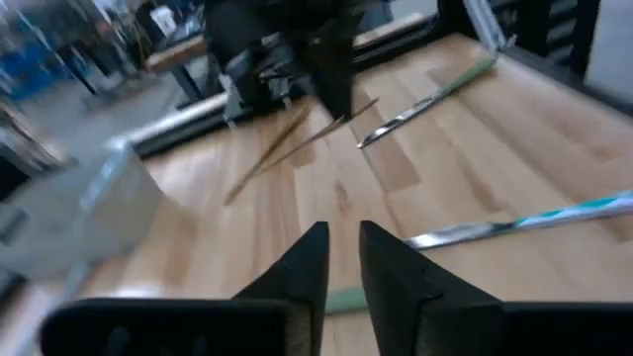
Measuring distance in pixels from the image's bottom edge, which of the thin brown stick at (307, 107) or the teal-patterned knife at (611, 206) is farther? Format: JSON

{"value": "the thin brown stick"}

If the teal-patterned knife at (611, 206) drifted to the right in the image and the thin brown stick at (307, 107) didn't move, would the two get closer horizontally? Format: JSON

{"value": "no"}

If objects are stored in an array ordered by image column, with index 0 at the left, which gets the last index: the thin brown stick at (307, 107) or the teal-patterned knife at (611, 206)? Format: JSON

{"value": "the teal-patterned knife"}

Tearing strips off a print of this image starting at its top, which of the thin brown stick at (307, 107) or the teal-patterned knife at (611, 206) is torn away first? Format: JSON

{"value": "the thin brown stick"}

